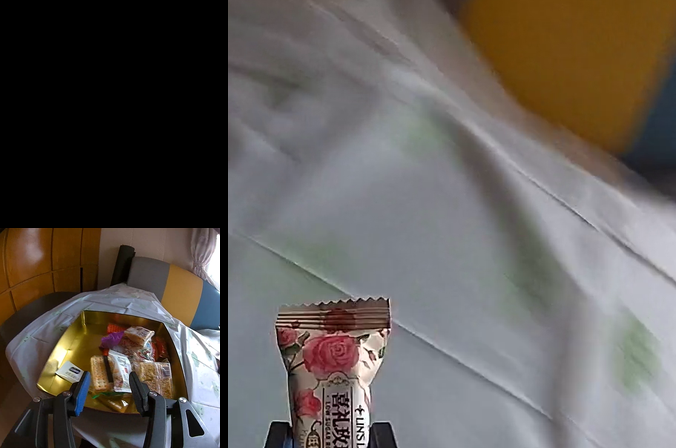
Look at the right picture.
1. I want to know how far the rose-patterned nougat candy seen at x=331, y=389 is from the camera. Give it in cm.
about 10.4 cm
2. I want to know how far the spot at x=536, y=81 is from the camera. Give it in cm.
about 84.6 cm
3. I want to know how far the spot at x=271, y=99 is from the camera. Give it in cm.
about 32.9 cm
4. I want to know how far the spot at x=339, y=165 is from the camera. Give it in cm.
about 28.6 cm
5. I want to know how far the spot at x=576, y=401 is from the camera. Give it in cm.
about 23.6 cm
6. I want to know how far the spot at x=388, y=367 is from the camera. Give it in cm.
about 21.2 cm
